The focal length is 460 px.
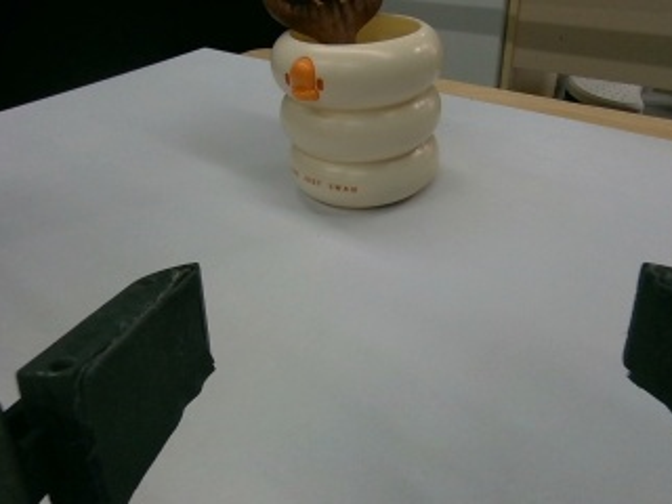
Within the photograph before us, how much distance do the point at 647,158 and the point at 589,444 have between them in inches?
9.77

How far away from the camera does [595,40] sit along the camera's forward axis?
1.220 m

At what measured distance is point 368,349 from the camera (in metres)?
0.207

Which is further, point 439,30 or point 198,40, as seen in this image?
point 439,30

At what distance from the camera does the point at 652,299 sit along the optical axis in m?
0.080

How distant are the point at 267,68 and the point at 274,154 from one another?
0.234 m

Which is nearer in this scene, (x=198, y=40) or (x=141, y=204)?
(x=141, y=204)

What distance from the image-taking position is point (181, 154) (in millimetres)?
385

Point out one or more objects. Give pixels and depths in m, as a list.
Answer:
- counter (519, 347): 0.198 m
- cream cup (360, 110): 0.254 m

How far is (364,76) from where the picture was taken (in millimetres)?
239

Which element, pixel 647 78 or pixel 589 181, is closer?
pixel 589 181

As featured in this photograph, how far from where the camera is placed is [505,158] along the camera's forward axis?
0.334 meters

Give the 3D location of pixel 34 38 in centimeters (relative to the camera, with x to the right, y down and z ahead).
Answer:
(-51.6, -36.8, 82.8)

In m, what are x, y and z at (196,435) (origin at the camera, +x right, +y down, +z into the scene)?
(-0.054, 0.072, 0.182)

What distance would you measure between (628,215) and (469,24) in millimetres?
1335

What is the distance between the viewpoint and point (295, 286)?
0.245 meters

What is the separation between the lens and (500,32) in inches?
52.67

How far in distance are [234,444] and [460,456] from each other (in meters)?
0.086
